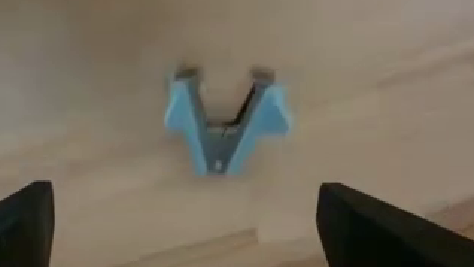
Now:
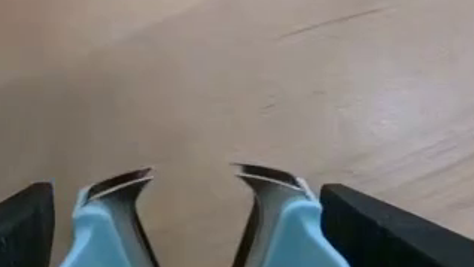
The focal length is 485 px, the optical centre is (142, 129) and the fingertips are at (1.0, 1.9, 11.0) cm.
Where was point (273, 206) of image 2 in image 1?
[260, 89]
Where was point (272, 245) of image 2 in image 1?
[257, 107]
